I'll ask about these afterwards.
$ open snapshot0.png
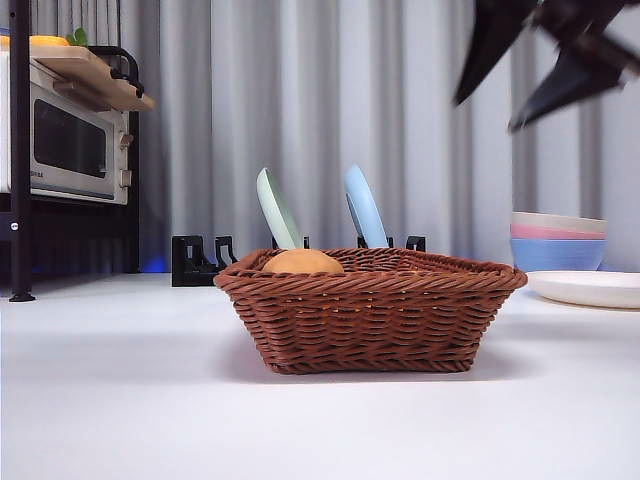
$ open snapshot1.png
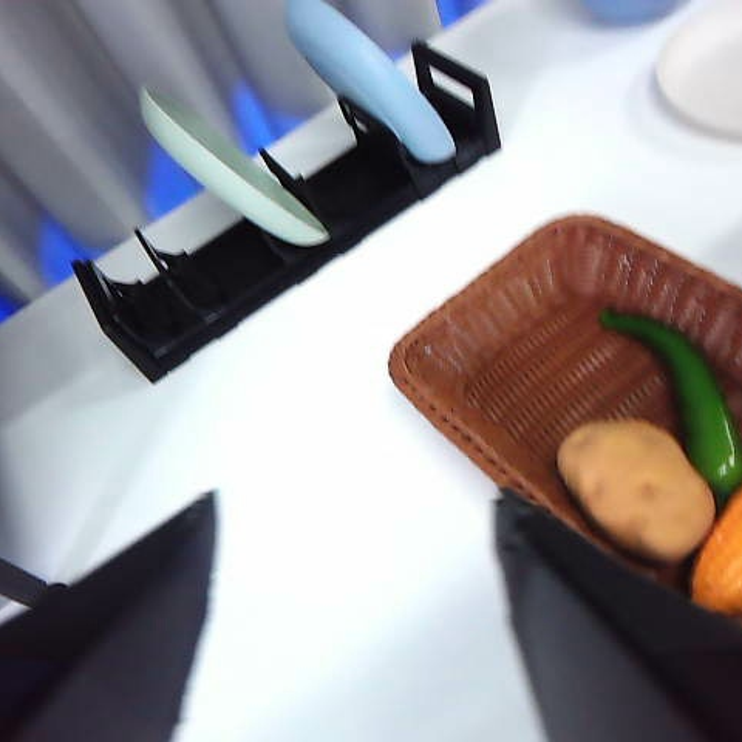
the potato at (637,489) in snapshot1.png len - 3.7 inches
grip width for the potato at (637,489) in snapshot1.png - 2.6 inches
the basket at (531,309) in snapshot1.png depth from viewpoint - 21.3 inches
